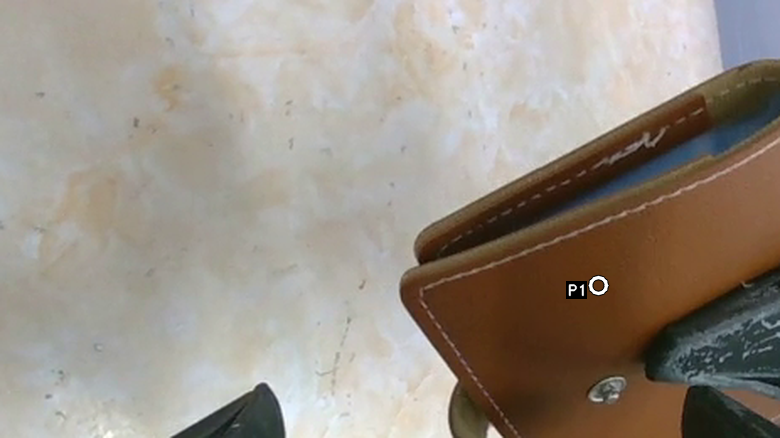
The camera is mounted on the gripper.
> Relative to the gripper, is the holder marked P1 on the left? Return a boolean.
False
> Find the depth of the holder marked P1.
It's 13.4 cm away.
